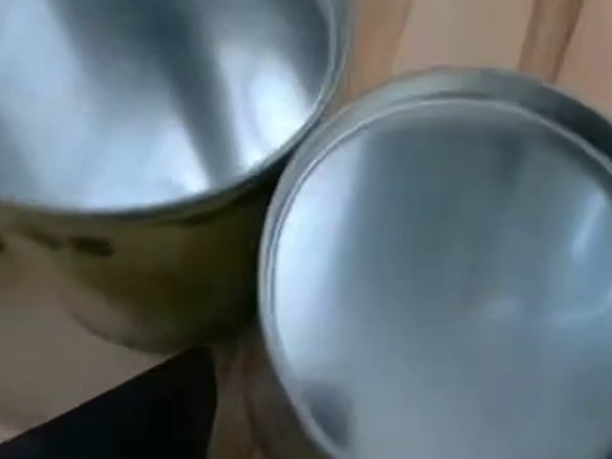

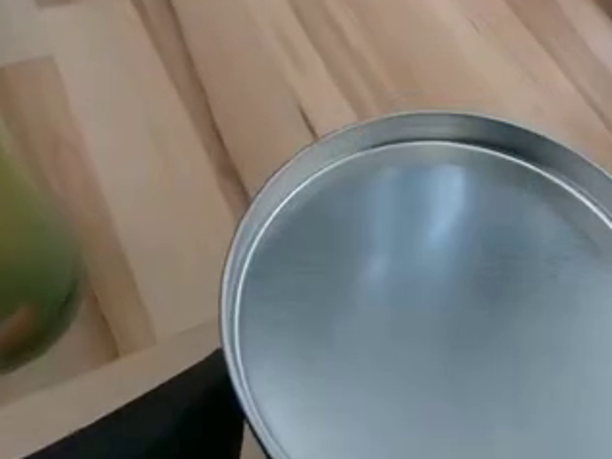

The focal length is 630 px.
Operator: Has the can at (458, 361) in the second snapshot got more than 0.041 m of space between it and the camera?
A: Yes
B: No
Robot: A
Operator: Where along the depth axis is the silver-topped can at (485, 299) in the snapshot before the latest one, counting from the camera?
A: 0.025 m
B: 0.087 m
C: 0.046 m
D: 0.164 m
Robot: B
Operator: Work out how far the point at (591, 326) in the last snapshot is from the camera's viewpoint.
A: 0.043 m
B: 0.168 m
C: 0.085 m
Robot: C
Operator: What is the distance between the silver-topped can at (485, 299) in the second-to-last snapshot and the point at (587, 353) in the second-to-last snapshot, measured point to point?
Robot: 0.017 m
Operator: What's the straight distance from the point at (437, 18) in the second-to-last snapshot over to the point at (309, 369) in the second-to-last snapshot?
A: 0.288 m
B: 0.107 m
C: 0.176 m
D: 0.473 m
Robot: C
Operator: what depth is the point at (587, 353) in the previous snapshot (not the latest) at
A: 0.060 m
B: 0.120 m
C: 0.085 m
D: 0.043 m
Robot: C
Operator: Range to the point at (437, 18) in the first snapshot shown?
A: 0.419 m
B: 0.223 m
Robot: B
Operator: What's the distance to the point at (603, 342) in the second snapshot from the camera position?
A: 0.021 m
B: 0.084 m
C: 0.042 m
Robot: B
